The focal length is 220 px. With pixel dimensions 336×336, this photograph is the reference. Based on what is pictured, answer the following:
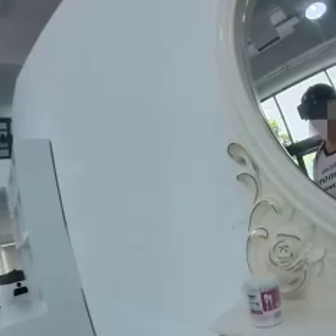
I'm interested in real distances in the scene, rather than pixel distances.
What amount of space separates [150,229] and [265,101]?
0.48m

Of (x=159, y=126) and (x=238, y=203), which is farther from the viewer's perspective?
(x=159, y=126)

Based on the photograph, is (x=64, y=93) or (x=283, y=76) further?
(x=64, y=93)

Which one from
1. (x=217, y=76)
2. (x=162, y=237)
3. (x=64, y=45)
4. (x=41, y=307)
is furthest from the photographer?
(x=64, y=45)

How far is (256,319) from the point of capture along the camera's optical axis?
0.874 ft

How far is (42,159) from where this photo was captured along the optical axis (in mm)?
1376

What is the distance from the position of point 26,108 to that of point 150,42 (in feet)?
7.15

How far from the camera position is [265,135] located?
15.33 inches

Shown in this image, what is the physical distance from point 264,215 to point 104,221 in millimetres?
702

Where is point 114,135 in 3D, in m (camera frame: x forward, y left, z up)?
(0.827, 0.199, 0.130)

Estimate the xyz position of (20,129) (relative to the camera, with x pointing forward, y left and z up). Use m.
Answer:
(2.545, 1.864, 0.597)

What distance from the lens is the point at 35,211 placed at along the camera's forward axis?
46.86 inches

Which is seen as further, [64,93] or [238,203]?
[64,93]

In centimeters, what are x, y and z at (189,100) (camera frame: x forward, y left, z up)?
(56.8, -5.5, 17.3)

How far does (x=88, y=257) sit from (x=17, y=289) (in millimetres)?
1510

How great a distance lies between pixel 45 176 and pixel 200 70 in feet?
4.00

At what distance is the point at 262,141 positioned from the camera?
1.283ft

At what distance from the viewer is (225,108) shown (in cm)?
48.6

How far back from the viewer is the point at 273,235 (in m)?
0.37

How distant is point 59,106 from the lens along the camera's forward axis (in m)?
1.32

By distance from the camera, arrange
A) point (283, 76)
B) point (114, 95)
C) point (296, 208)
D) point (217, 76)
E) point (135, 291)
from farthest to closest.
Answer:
1. point (114, 95)
2. point (135, 291)
3. point (217, 76)
4. point (283, 76)
5. point (296, 208)

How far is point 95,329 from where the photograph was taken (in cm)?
103.0

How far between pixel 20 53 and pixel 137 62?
5.31m
